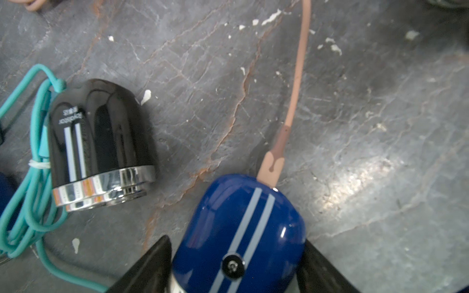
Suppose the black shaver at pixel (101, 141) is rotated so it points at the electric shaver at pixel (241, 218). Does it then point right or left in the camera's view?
right

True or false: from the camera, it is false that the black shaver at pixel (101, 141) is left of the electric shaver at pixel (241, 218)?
false

